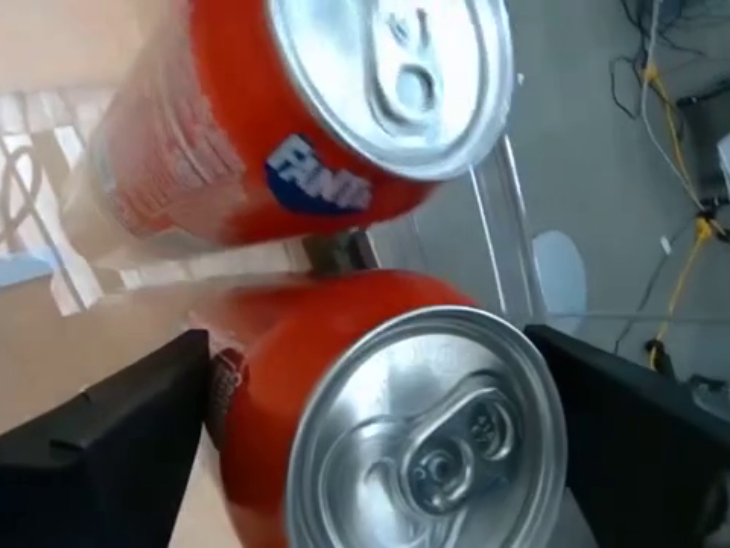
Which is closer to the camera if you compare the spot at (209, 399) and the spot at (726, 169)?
The spot at (209, 399)

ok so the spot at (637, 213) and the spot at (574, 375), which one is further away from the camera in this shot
The spot at (637, 213)

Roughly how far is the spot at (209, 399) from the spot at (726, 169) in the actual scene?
~2987 millimeters

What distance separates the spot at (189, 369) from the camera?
~87 millimeters

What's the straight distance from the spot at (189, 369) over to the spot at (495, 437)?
~55 millimeters

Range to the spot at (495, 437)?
~88 millimeters

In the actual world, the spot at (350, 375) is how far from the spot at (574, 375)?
~43 millimeters

